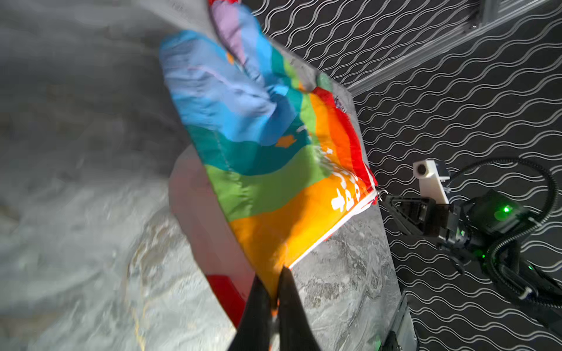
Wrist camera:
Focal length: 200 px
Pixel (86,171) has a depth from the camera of 0.175 m.
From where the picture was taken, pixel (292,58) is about 0.496 m away.
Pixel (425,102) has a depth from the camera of 0.668 m.
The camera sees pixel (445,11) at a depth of 0.529 m.
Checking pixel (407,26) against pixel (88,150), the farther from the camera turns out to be pixel (407,26).
